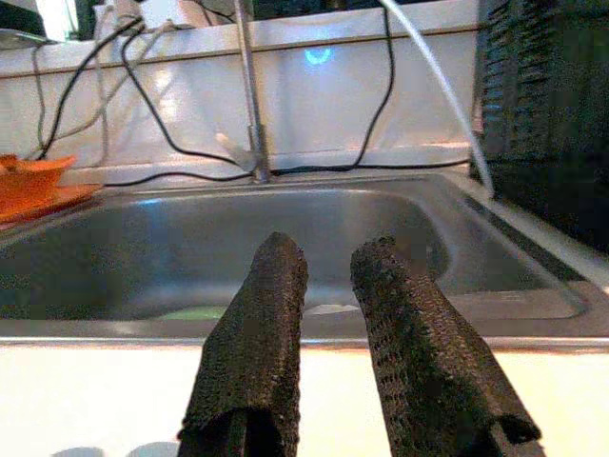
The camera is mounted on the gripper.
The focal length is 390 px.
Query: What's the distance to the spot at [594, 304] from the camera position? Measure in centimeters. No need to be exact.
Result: 19 cm, roughly.
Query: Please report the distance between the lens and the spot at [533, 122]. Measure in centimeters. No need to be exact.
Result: Depth: 34 cm.
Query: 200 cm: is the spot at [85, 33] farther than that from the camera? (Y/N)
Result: N
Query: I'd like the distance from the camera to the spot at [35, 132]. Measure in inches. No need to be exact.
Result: The spot at [35, 132] sits about 27 in away.
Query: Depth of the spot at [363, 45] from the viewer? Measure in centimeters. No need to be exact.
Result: Depth: 57 cm.
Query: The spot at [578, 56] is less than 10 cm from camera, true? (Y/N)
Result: N
